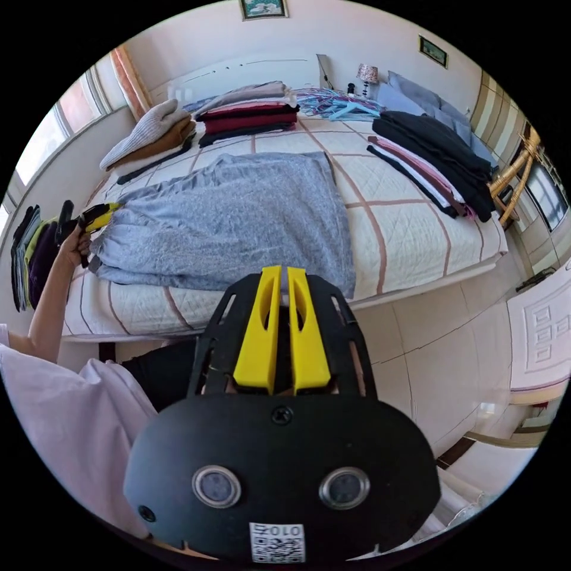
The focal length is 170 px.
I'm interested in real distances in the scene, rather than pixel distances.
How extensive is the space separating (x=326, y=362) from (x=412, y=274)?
0.288 m

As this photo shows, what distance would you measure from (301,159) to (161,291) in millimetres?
345

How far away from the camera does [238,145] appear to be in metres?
0.356

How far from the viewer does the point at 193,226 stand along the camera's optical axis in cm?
23.3

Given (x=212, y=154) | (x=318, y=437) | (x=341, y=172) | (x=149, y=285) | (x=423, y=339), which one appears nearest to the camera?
(x=318, y=437)

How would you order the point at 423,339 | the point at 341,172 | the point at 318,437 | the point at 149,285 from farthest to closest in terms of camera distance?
the point at 423,339, the point at 341,172, the point at 149,285, the point at 318,437

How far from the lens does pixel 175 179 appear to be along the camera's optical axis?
266 mm

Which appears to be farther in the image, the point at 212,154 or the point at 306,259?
the point at 212,154

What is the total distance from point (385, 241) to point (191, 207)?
12.76 inches

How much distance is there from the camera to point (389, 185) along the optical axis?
0.261 m

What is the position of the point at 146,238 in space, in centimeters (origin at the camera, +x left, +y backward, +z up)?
(24.6, -22.6, 9.7)

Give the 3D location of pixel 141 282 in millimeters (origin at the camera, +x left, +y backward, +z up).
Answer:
(236, -214, 16)

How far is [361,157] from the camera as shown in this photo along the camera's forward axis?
30.2 centimetres

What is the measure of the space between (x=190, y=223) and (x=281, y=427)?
0.290m

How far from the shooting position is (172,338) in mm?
305

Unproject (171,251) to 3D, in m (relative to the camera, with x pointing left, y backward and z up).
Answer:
(0.173, -0.217, 0.063)

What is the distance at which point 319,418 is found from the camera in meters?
0.044

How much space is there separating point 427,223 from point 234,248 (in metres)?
0.349

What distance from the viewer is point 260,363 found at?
6.5 centimetres

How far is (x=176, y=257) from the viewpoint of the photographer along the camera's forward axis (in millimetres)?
216

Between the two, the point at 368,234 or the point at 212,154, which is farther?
the point at 212,154

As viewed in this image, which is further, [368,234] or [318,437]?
[368,234]

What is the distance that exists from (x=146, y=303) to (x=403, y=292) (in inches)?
19.04
